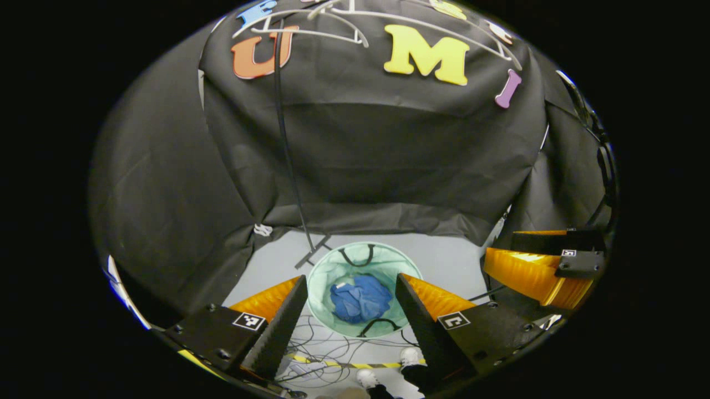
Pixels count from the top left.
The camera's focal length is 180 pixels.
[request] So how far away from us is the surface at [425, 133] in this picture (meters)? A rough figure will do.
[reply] Approximately 0.56 meters.
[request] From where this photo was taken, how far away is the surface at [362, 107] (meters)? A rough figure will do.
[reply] Approximately 0.50 meters.
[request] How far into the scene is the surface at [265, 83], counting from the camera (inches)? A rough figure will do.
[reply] Approximately 17 inches.
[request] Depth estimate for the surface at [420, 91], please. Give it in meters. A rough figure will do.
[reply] Approximately 0.44 meters.
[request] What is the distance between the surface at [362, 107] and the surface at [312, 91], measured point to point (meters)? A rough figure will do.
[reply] Approximately 0.18 meters.
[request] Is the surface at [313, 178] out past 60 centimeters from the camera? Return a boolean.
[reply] True
